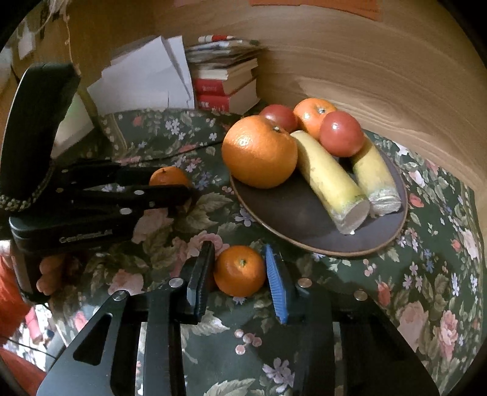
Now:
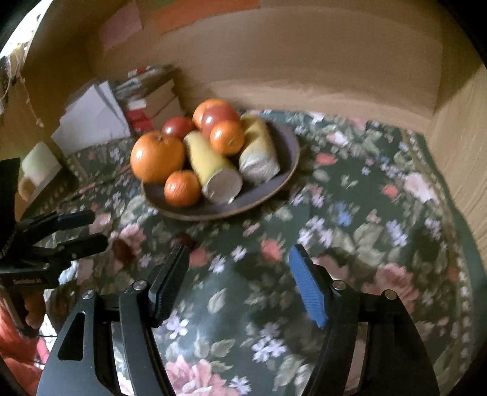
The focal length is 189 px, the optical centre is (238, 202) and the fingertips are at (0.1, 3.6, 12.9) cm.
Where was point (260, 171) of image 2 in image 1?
[383, 207]
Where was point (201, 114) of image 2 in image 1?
[311, 113]
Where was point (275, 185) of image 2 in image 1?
[394, 225]
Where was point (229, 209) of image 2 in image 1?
[355, 245]
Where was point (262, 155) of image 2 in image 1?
[395, 193]
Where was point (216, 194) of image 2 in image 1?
[345, 224]
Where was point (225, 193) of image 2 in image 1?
[351, 224]
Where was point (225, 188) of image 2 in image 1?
[354, 219]
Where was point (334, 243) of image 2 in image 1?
[423, 289]
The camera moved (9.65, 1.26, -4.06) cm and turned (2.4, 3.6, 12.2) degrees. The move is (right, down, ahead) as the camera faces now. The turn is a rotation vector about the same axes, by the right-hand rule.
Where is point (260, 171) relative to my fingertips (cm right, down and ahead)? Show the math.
Same point in image 1: (383, 207)
Lens distortion: too large to triangulate
Depth ≈ 17.6 cm
Right of the camera = (x - centre x) · depth / focal length = (260 - 238) · 17.6 / 189 = 2.0 cm
Down from the camera = (y - centre y) · depth / focal length = (171 - 202) · 17.6 / 189 = -2.9 cm
Offset = (right, down, depth) - fingertips = (2.0, -2.9, 17.6) - (0.1, 3.6, 12.9) = (1.9, -6.5, 4.7) cm
Between the fingers? no
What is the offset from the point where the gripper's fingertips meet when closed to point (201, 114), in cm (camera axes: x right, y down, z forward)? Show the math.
Same point in image 1: (311, 113)
Lens distortion: too large to triangulate
Depth ≈ 23.4 cm
Right of the camera ≈ -5.0 cm
Down from the camera ≈ -12.0 cm
Offset = (right, down, depth) - fingertips = (-5.0, -12.0, 23.4) - (0.1, 3.6, 12.9) = (-5.1, -15.6, 10.5) cm
Between the fingers? no
